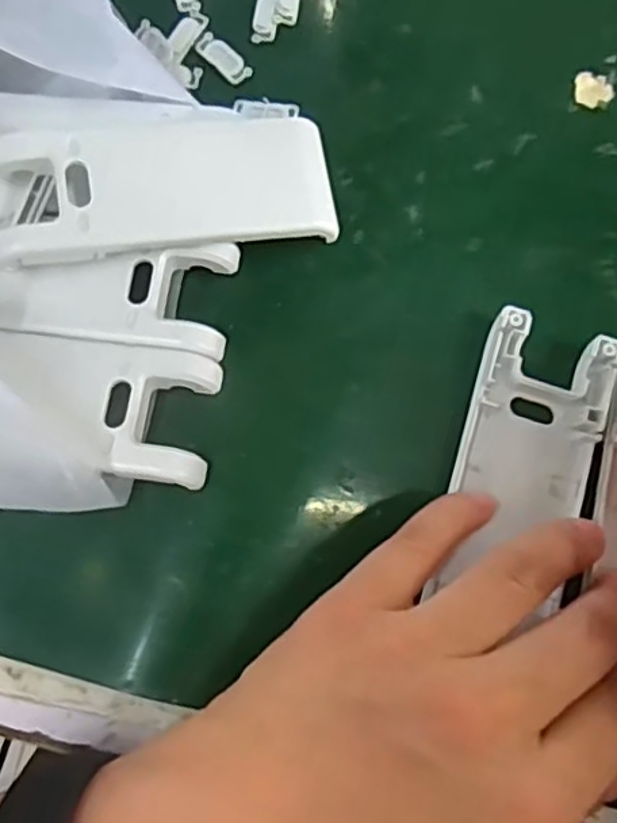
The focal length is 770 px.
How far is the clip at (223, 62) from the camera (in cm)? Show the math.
Endpoints: (201, 38), (245, 79)
Real size ~ 2.1 cm
Apparent size = sqrt((245 - 201)**2 + (79 - 38)**2) = 60 px
Distance from the camera = focal length * real size / apparent size = 770 * 2.1 / 60 = 26.9 cm
